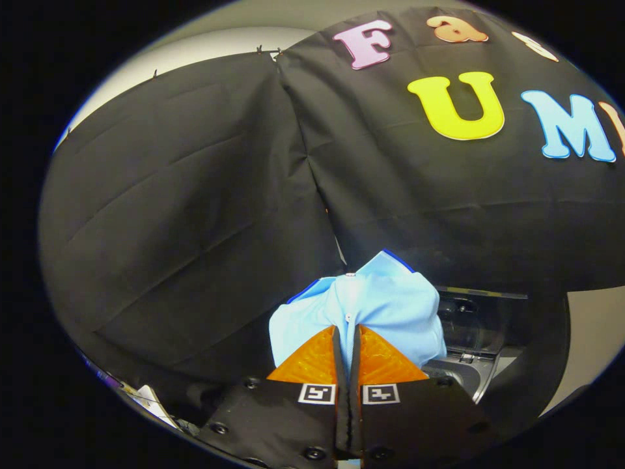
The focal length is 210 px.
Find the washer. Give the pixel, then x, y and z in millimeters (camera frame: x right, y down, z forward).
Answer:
(472, 339), at (290, 227, 267)

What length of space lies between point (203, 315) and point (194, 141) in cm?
70.6

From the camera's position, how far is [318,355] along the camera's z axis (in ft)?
0.316

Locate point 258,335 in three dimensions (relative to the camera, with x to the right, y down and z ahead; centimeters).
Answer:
(-24.4, 46.6, 77.4)

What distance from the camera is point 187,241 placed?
2.066 ft

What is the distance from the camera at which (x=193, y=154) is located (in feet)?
2.011

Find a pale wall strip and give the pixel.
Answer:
(600, 332)

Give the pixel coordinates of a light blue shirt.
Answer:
(378, 305)

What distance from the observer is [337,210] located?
2.832ft

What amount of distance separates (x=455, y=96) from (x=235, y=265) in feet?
3.413

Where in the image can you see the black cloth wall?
(189, 214)

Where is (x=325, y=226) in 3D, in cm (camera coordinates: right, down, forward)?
(5.3, -3.8, 86.6)

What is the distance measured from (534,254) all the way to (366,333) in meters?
0.867

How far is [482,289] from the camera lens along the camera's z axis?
2.242ft

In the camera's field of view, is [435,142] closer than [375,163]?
Yes

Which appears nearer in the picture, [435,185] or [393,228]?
[435,185]

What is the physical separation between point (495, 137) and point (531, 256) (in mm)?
539

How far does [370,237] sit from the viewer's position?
2.854 feet

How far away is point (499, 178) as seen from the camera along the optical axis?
49.5cm

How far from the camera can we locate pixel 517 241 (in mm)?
516

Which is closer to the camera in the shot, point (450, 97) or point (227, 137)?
point (450, 97)
